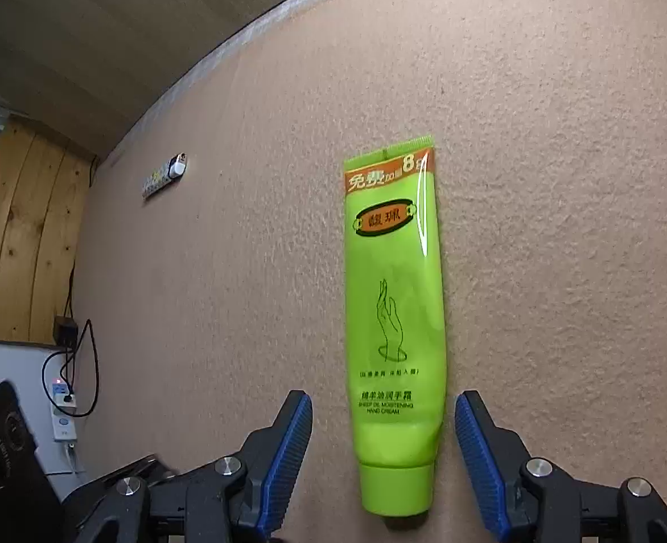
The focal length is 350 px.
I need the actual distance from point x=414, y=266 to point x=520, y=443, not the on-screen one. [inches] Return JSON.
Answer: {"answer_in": 2.9}
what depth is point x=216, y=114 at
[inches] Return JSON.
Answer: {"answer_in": 11.1}
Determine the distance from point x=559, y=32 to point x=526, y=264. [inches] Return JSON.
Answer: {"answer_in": 4.9}
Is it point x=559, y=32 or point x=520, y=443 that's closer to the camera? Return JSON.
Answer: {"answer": "point x=520, y=443"}
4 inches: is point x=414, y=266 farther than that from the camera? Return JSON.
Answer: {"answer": true}
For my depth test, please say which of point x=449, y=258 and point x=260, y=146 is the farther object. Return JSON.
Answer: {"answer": "point x=260, y=146"}
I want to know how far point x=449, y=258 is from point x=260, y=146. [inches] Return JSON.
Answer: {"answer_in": 6.1}
